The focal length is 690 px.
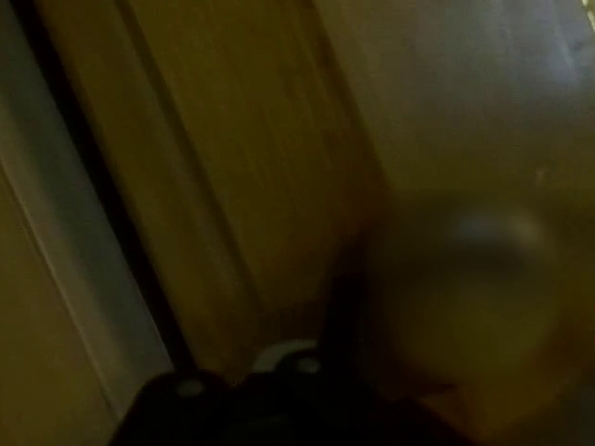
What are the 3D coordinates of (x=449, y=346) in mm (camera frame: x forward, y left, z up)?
(138, -31, -25)

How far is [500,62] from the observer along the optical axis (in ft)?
0.47

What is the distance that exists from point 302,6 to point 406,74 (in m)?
0.03

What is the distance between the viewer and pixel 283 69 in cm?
15.1

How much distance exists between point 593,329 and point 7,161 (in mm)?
199

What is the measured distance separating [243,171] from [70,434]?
5.79 inches

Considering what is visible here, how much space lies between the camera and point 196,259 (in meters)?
0.17

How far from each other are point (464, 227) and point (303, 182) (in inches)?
1.47

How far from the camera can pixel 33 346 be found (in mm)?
256

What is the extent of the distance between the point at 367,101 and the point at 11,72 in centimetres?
15.2

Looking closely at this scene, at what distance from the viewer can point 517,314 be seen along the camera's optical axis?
137mm

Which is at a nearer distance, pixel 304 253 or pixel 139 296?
pixel 304 253

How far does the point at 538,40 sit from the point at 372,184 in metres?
0.05

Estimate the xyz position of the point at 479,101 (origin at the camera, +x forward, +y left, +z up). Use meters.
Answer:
(0.144, -0.039, 0.026)

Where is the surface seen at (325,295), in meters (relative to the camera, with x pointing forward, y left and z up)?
(0.155, -0.007, -0.016)

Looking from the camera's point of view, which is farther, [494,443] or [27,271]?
[27,271]

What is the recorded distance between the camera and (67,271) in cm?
25.1

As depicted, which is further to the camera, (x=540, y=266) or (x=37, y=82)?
(x=37, y=82)

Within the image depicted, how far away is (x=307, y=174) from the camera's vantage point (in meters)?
0.15

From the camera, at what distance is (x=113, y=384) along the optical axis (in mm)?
251

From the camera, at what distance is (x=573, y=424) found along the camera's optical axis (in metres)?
0.14
